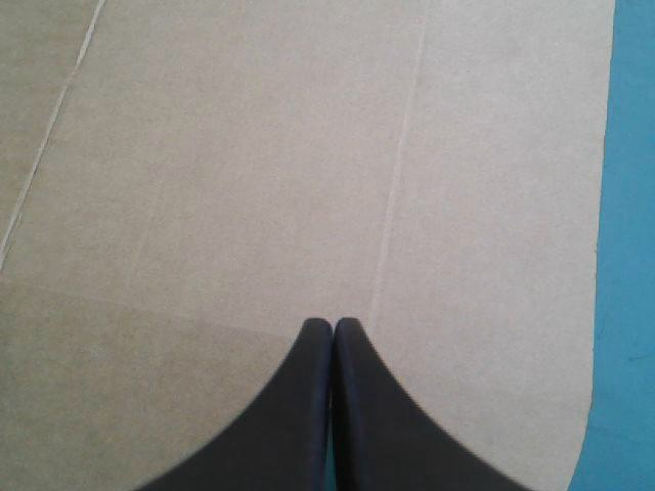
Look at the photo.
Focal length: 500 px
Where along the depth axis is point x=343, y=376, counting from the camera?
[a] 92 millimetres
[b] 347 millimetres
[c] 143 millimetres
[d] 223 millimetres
a
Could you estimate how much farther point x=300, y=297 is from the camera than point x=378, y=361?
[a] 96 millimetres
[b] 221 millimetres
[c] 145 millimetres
c
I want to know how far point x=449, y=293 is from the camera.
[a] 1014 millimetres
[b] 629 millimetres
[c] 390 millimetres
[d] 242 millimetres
d
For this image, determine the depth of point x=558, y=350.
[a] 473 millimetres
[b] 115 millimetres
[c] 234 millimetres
c
